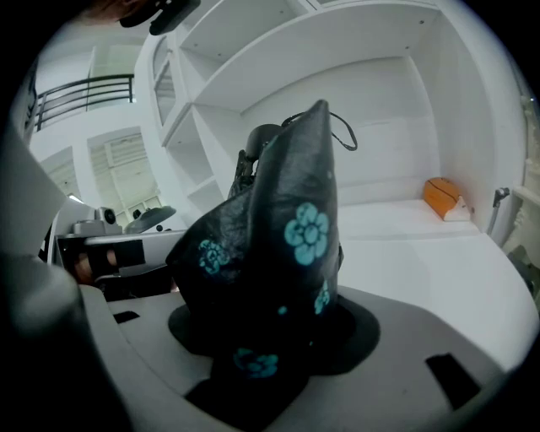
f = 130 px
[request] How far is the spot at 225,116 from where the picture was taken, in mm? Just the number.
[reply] 404
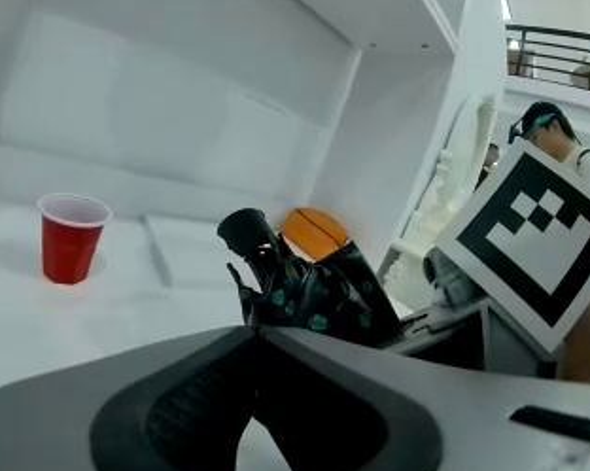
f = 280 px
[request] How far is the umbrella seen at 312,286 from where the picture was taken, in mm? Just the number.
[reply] 140
